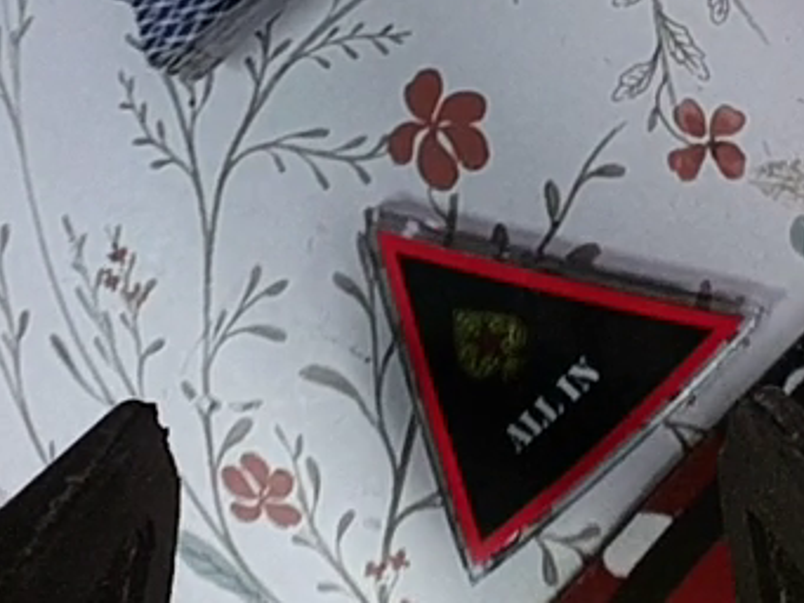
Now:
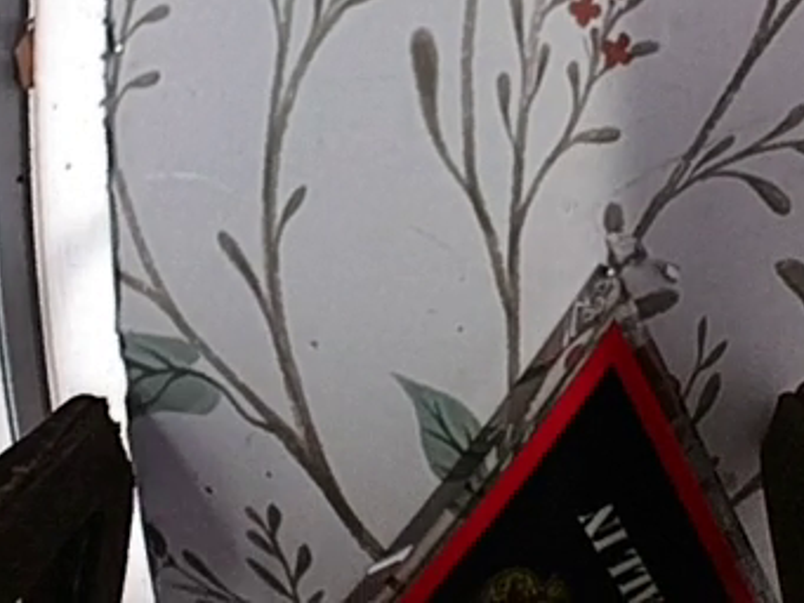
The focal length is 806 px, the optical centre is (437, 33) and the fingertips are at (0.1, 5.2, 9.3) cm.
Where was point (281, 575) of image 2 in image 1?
out of view
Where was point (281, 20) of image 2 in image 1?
[0, 360]
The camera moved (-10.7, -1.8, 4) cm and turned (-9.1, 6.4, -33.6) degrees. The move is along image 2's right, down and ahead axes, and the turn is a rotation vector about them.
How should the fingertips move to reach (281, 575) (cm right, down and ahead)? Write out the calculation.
Same point in image 1: out of view, so can't triangulate
Depth by eye ≈ 9.2 cm
Right of the camera ≈ -2.2 cm
Down from the camera ≈ 7.5 cm
From the fingertips = (right, down, depth) − fingertips = (-2.2, 7.5, 9.2) − (0.1, 5.2, 9.3) = (-2.3, 2.3, -0.1) cm
Is that point where the fingertips would close? no
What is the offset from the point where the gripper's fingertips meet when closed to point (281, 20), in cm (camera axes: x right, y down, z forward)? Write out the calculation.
Same point in image 1: (0, 360)
Lens distortion: too large to triangulate
Depth by eye ≈ 9.8 cm
Right of the camera = (x − centre x) × depth ÷ focal length = (281 − 437) × 9.8 ÷ 806 = -1.9 cm
Down from the camera = (y − centre y) × depth ÷ focal length = (20 − 33) × 9.8 ÷ 806 = -0.2 cm
From the fingertips = (right, down, depth) − fingertips = (-1.9, -0.2, 9.8) − (0.1, 5.2, 9.3) = (-2.0, -5.4, 0.5) cm
Is that point where the fingertips would close? no
